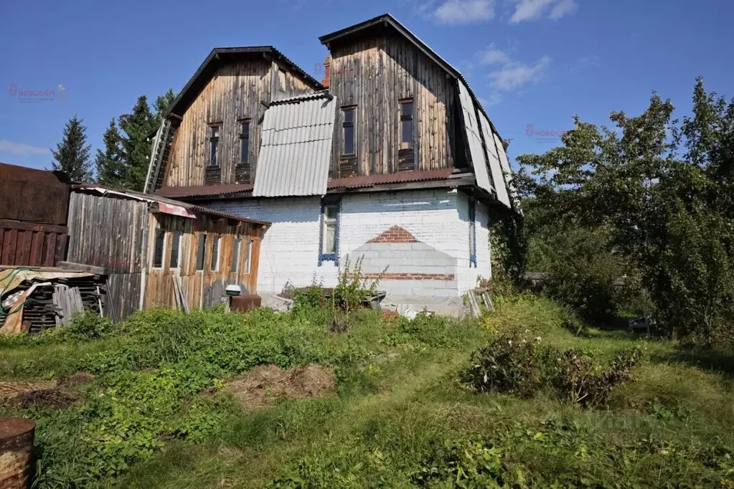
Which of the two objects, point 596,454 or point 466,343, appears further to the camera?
point 466,343

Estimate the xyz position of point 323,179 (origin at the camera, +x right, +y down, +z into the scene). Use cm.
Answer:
(-127, -191, 1347)

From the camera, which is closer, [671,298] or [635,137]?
[671,298]

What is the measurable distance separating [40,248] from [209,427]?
7.29m

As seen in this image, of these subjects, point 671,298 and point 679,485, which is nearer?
point 679,485

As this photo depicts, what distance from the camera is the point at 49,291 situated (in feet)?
30.0

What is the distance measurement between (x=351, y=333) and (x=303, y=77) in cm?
1024

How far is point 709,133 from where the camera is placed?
11.2 m

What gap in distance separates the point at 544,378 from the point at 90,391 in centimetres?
577

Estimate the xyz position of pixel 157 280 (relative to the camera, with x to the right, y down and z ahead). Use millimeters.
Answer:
(-5014, 867, 10938)

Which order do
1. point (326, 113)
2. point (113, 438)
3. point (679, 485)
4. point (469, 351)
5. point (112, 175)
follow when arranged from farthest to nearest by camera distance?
1. point (112, 175)
2. point (326, 113)
3. point (469, 351)
4. point (113, 438)
5. point (679, 485)

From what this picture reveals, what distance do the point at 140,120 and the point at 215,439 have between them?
30202 millimetres

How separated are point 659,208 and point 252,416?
38.1 feet

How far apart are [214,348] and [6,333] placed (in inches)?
179

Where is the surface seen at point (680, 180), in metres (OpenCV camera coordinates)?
(7.66, -1.57, 11.16)

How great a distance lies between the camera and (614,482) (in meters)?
3.53

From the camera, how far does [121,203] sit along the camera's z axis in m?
10.5

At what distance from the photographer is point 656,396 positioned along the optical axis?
18.4 ft

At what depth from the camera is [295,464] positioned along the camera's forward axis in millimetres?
4152

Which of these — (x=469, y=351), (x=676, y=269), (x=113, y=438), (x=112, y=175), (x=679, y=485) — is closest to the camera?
(x=679, y=485)

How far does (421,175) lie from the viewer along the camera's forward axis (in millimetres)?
12414

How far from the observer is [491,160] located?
572 inches

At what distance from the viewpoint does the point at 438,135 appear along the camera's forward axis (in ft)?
41.6
